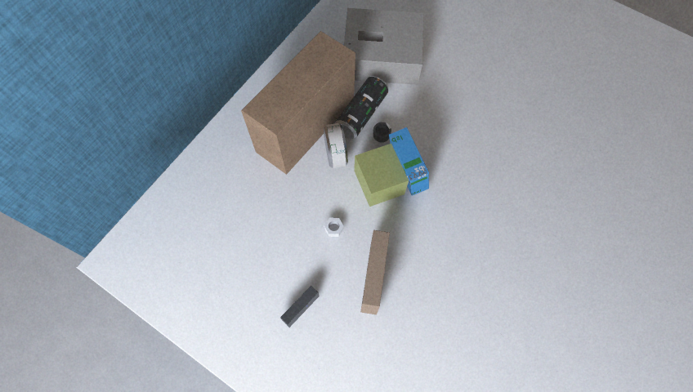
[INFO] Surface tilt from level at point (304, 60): 0 degrees
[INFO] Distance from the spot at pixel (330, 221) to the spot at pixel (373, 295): 181 mm
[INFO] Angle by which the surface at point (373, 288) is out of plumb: 90 degrees
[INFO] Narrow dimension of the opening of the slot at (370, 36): 25 mm
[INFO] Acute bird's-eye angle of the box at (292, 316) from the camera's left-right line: 47 degrees
